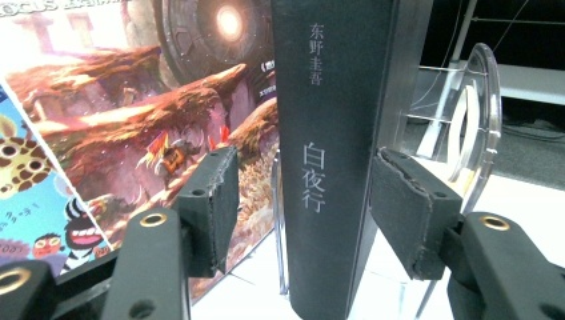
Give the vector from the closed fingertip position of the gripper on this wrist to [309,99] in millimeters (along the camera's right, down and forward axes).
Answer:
(2, -30, 1)

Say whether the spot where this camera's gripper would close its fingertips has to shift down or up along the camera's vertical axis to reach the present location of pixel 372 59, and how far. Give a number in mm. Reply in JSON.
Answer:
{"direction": "up", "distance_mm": 41}

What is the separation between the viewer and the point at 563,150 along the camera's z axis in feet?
4.87

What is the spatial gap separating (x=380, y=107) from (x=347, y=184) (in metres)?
0.03

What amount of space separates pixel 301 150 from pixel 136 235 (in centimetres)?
7.8

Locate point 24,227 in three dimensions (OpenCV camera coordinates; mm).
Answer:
(-155, 41, 173)

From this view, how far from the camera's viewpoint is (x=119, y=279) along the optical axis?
0.05m

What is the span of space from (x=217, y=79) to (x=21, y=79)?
97 millimetres

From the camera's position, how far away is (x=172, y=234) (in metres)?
0.06

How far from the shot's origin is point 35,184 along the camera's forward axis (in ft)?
0.56

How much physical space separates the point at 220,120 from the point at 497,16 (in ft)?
5.74

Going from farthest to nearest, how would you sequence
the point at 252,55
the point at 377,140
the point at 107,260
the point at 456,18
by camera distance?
the point at 456,18
the point at 252,55
the point at 377,140
the point at 107,260

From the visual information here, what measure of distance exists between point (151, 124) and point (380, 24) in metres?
0.12

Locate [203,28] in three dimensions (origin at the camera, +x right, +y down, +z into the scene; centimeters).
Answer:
(-4.7, -7.9, 17.3)

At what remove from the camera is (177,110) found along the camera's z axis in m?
0.17

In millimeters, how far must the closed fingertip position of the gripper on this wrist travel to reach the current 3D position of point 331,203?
26

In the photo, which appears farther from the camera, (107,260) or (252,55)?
(252,55)

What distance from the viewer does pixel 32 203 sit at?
0.17m

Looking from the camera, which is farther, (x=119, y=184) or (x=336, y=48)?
(x=119, y=184)

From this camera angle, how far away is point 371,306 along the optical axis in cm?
19.0

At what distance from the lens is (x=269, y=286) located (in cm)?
20.7

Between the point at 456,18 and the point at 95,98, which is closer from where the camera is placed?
the point at 95,98

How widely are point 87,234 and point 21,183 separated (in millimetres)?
57

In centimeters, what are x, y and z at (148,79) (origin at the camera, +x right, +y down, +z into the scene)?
(-7.0, -4.3, 15.3)

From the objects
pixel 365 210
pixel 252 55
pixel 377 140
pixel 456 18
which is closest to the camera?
pixel 377 140

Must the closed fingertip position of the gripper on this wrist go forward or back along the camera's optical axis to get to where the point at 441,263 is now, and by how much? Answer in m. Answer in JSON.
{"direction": "back", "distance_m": 0.038}

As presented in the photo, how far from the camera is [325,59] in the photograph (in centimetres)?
10.4
